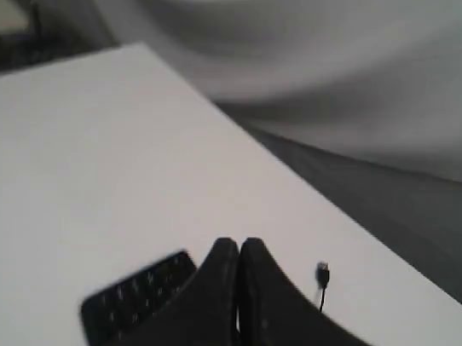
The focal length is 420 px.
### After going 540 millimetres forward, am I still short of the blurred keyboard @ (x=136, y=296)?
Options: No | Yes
No

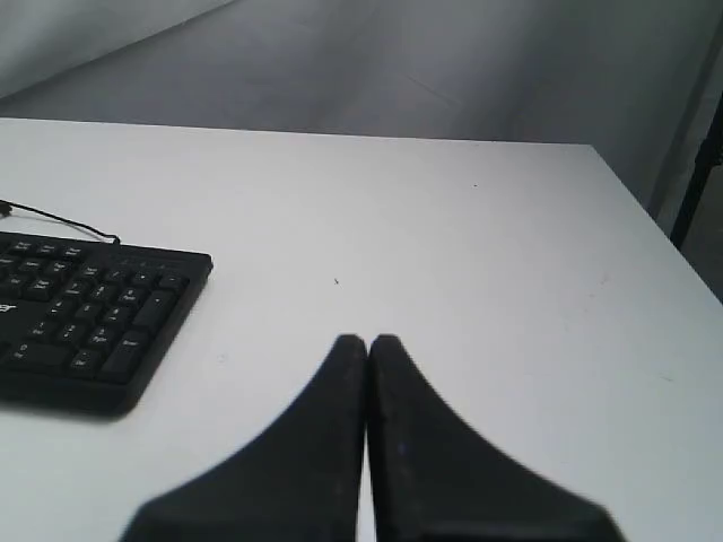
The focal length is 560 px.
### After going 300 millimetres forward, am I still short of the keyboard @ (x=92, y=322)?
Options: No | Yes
No

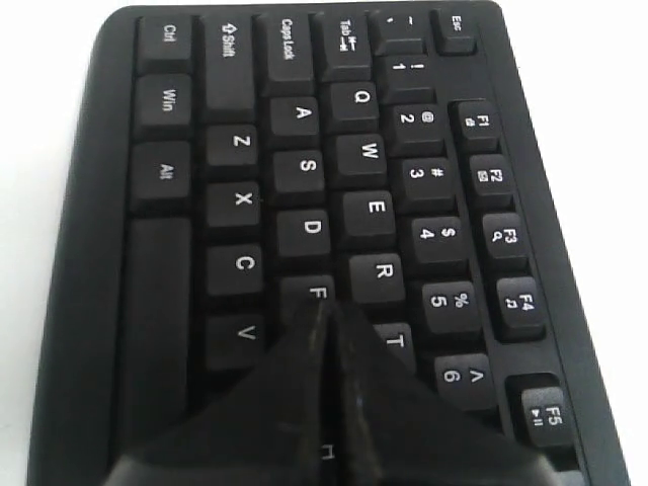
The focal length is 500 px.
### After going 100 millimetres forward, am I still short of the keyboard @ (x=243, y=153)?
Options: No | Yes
No

